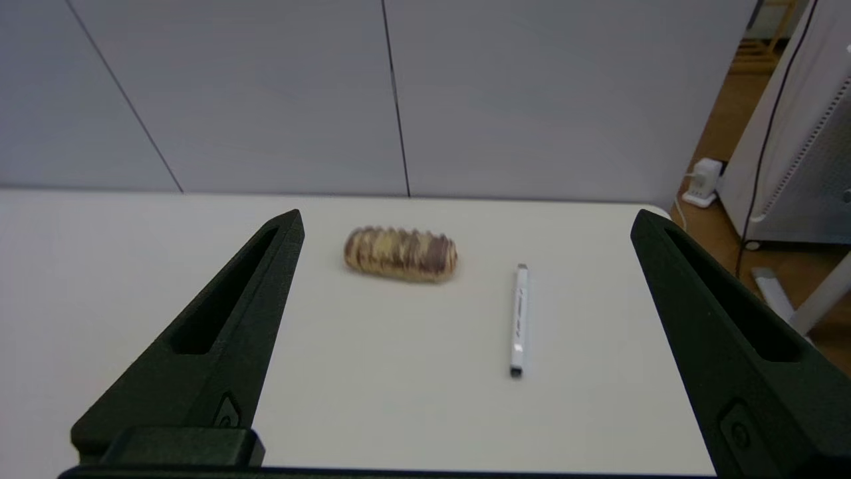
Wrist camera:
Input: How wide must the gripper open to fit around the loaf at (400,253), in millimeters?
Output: 69 mm
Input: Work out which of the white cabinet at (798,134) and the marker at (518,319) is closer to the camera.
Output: the marker
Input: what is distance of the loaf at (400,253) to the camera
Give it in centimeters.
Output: 56.1 cm
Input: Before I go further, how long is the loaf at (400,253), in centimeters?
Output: 15.2 cm
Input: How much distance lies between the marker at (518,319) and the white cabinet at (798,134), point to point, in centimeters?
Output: 131.6 cm
